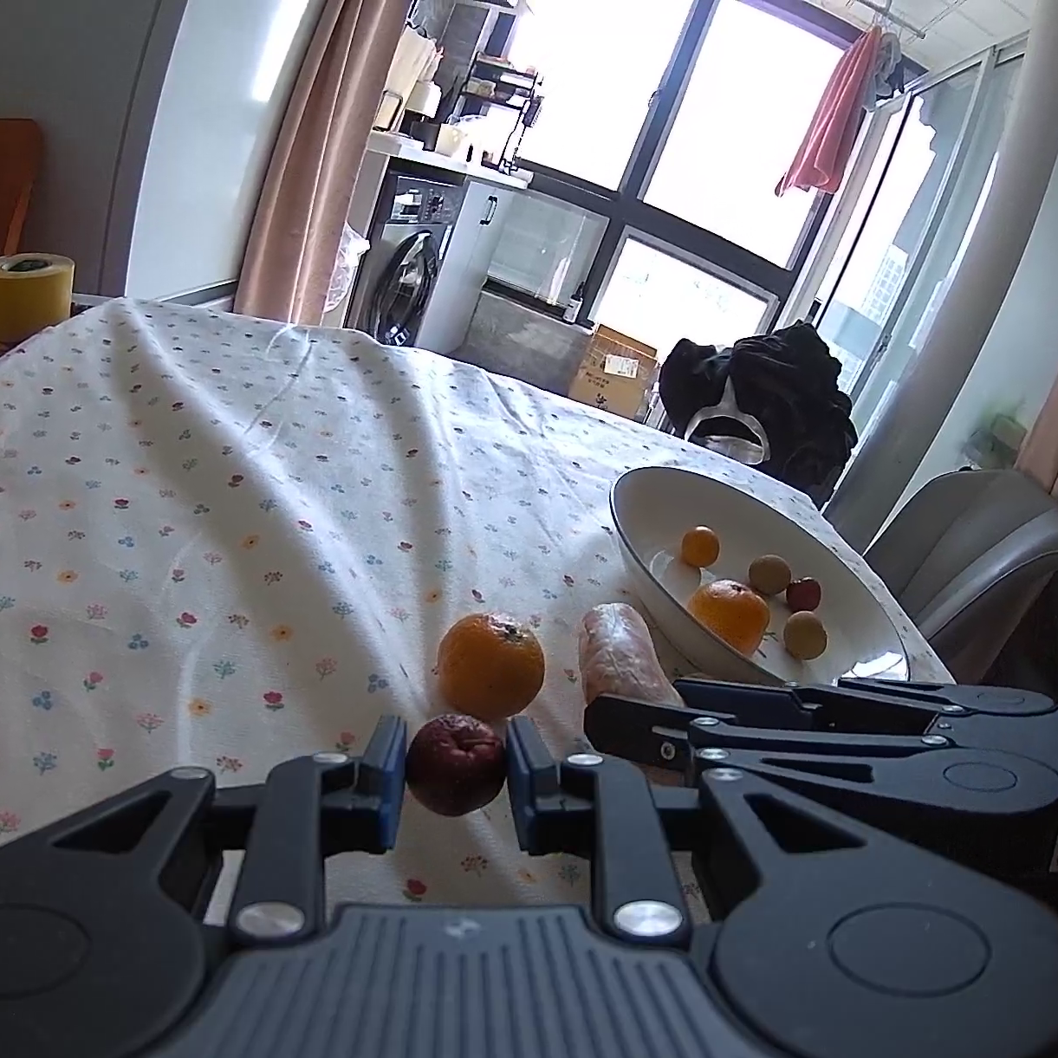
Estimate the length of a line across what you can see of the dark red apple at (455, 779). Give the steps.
Real size: about 2.2 cm
Opposite edges: (455, 714), (455, 816)
Size in the image = 816 - 714 = 102 px
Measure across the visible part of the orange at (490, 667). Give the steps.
Real size: about 3.7 cm
Opposite edges: (438, 667), (543, 667)
Size in the image = 543 - 438 = 105 px
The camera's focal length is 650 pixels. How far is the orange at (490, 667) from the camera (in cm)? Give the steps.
Distance = focal length * real size / size in the image = 650 * 3.7 / 105 = 22.9 cm
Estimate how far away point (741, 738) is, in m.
0.142
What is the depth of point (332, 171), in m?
1.072
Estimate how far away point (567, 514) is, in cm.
38.4
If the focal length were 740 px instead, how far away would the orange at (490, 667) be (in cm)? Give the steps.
Distance = focal length * real size / size in the image = 740 * 3.7 / 105 = 26.1 cm
